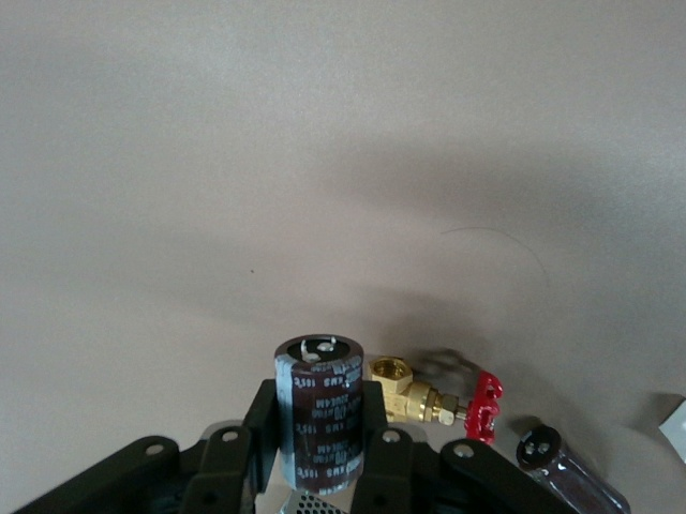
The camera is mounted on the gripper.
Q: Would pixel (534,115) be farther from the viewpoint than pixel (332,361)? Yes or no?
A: Yes.
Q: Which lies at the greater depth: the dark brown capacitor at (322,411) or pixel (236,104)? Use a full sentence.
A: Out of the dark brown capacitor at (322,411) and pixel (236,104), the one further from the camera is pixel (236,104).
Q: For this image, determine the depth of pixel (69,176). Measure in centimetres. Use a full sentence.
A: The distance from the camera to pixel (69,176) is 24.6cm.
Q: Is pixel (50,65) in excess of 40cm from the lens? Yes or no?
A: No.
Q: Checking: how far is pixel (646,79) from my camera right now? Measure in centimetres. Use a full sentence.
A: From where the picture was taken, pixel (646,79) is about 19.1cm away.
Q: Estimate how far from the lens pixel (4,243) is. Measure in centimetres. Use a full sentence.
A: From the lens, pixel (4,243) is about 26.6cm away.
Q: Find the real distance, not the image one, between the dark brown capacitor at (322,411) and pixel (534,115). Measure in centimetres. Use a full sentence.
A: The actual distance between the dark brown capacitor at (322,411) and pixel (534,115) is close to 17.1cm.
